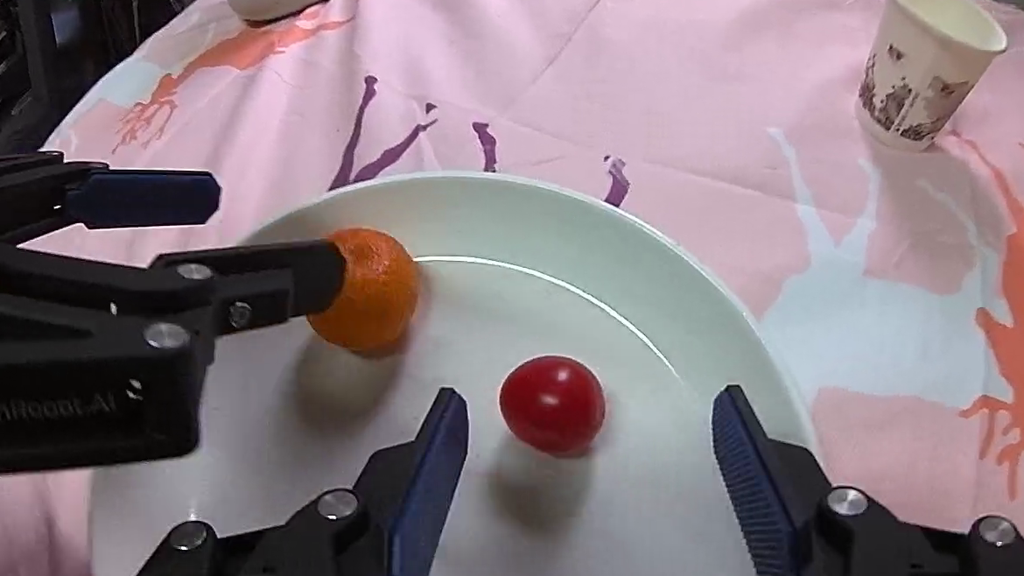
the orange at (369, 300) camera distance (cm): 16.8
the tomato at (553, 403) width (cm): 3.2
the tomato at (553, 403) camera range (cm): 15.2
